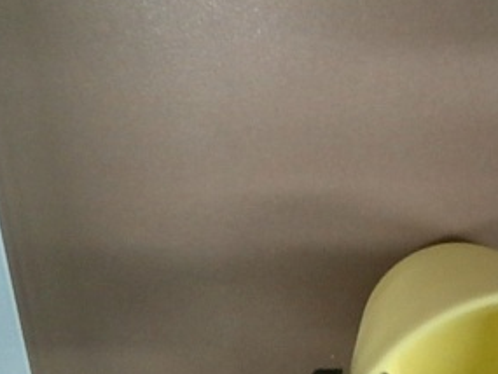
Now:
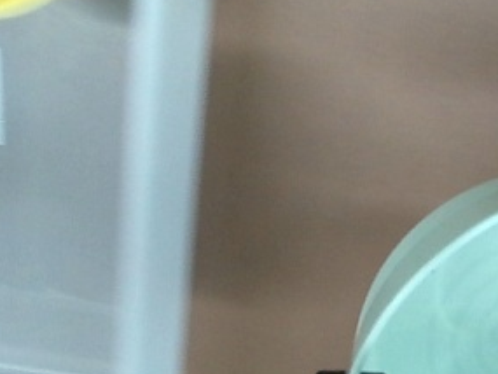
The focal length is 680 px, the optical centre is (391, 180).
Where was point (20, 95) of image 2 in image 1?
out of view
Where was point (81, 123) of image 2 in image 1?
out of view
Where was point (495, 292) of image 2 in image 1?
out of view
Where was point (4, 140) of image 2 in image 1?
out of view
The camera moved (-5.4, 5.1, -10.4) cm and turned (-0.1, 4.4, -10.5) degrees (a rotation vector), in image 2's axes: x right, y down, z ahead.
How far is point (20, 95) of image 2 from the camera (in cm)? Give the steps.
Same point in image 1: out of view, so can't triangulate
Depth by eye ~ 30.7 cm
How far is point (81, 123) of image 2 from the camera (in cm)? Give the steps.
Same point in image 1: out of view, so can't triangulate
Depth by eye ~ 31.1 cm
